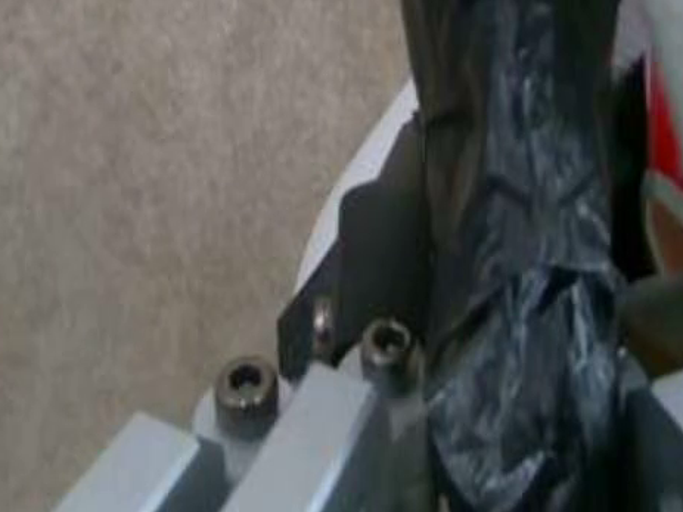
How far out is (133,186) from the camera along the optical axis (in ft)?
1.55

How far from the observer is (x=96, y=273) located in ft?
1.47

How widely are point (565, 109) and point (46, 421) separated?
1.254 feet

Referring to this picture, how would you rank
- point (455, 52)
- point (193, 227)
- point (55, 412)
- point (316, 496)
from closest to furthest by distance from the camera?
point (316, 496) → point (455, 52) → point (55, 412) → point (193, 227)

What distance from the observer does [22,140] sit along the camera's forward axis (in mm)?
457

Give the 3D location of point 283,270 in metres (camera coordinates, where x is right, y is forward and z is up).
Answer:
(-0.038, 0.485, -0.006)

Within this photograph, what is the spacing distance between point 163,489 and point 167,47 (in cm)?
46.3

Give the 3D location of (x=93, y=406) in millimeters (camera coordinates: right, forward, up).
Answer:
(-140, 425, -63)

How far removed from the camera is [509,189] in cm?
9.3

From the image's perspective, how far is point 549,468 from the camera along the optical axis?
0.09m

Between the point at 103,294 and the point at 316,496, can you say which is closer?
the point at 316,496

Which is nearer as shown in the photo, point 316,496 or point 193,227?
point 316,496

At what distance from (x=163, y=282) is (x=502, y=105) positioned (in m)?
0.39

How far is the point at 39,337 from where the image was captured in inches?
16.84

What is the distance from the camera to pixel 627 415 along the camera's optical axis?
93 millimetres

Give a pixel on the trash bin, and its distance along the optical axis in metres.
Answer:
(512, 132), 0.094 metres

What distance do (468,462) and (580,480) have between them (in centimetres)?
1.4

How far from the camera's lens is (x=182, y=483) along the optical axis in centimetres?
8.2
